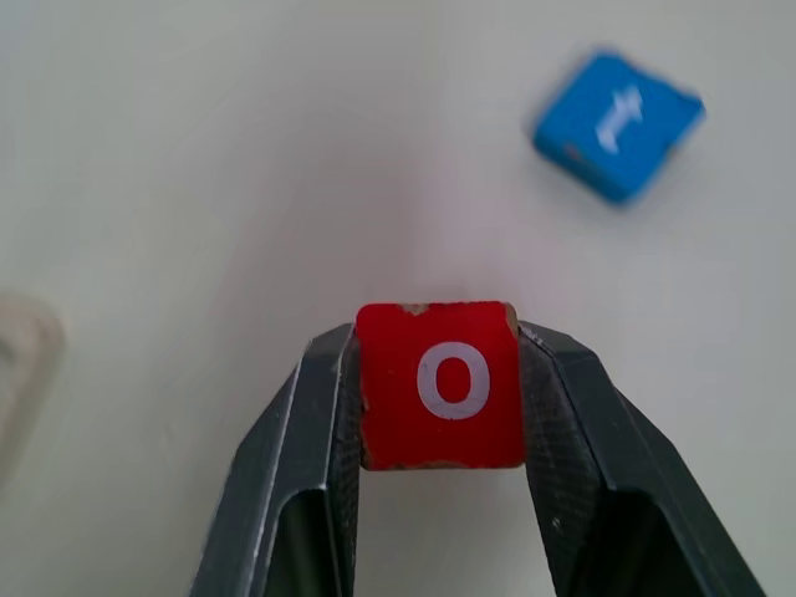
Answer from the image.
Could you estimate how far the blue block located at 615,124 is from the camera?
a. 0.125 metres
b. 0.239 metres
a. 0.125 metres
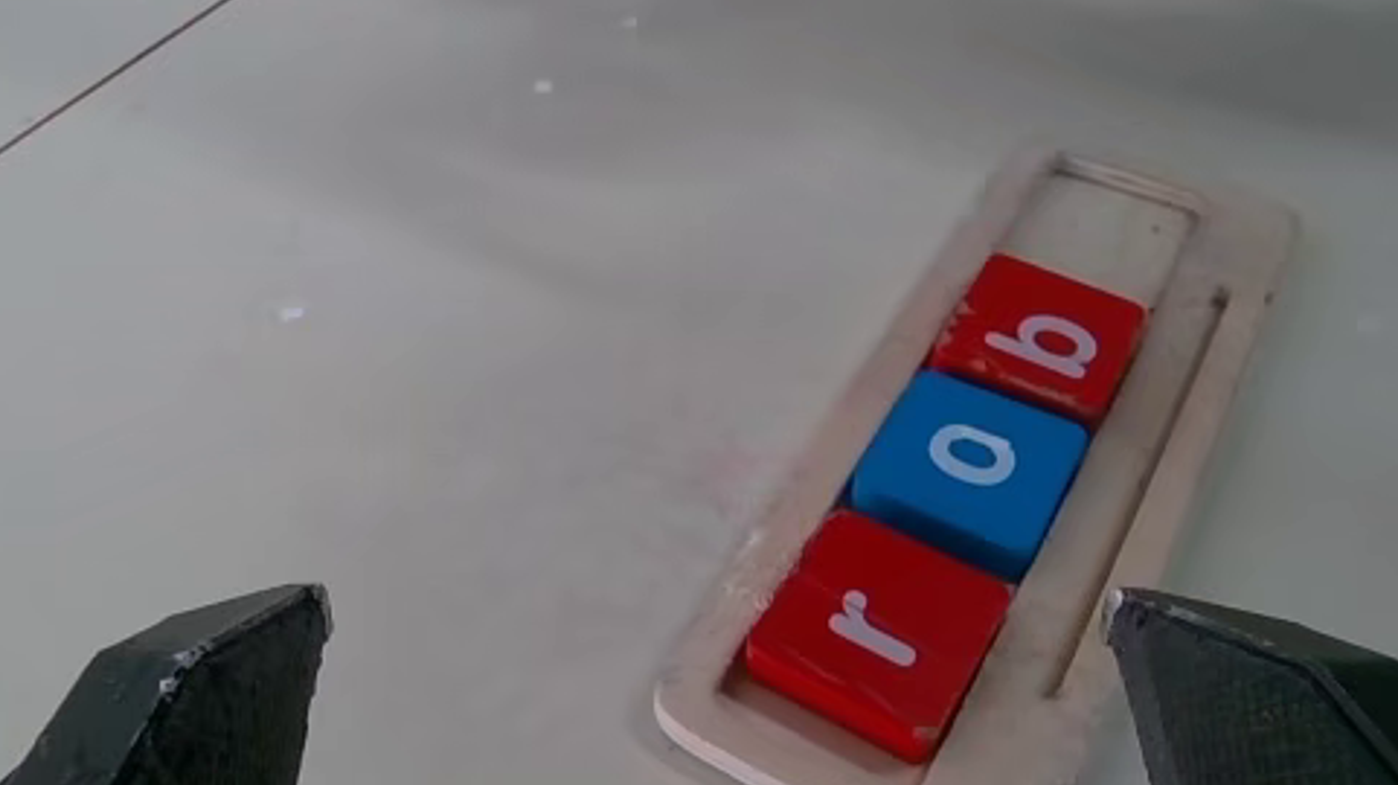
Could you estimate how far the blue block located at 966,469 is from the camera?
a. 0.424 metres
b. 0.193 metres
b. 0.193 metres
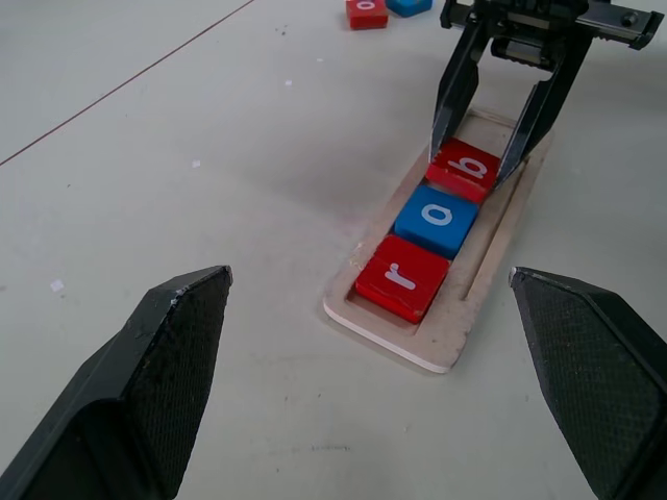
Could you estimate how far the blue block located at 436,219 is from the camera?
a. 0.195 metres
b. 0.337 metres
a. 0.195 metres
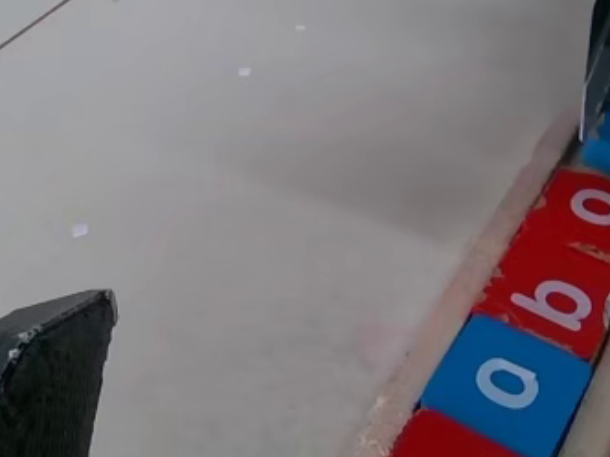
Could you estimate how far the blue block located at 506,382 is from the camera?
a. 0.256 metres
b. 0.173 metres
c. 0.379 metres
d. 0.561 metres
b. 0.173 metres
